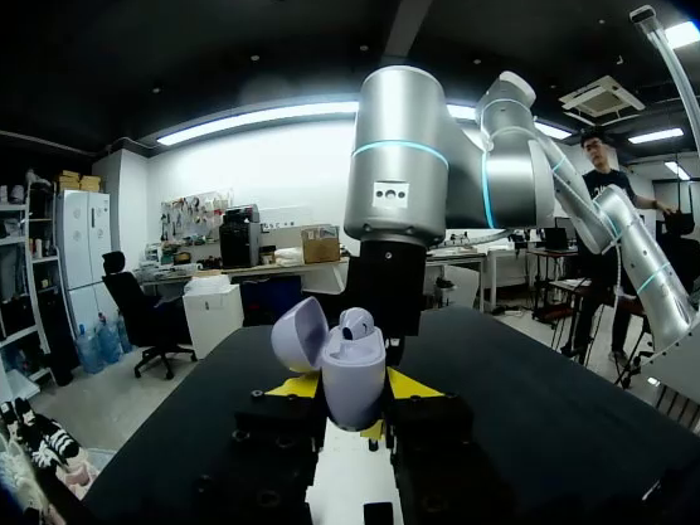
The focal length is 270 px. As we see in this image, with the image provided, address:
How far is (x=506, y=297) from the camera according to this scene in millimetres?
3177

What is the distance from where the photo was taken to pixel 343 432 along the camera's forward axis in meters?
0.262

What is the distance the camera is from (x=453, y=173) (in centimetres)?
25.1

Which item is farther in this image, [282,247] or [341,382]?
[282,247]

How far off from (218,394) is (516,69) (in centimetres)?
398.7

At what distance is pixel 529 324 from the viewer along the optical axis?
7.414 ft

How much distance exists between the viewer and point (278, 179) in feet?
9.904

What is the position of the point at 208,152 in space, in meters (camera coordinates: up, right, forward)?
(1.481, -1.909, 2.995)

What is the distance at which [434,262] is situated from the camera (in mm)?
2258

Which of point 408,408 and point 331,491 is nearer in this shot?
point 408,408

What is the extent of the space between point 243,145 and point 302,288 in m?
2.001

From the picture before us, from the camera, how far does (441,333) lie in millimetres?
561

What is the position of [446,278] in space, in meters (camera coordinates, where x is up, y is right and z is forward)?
(-0.194, 1.159, 3.057)

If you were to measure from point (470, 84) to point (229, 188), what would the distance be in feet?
10.986

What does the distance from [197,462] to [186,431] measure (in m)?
0.070

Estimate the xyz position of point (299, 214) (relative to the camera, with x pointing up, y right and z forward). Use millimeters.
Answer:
(559, -595, 3033)

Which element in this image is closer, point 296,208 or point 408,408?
point 408,408

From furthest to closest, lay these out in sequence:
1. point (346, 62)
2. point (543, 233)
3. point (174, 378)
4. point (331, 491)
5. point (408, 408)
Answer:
point (543, 233) > point (346, 62) > point (174, 378) > point (331, 491) > point (408, 408)

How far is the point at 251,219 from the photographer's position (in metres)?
2.721

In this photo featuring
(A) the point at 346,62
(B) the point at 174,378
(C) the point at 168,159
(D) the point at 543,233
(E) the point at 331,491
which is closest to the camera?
(E) the point at 331,491

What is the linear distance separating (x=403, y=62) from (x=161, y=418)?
3323 millimetres

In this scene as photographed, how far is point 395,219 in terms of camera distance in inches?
7.99

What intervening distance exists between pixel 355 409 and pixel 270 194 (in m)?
3.207
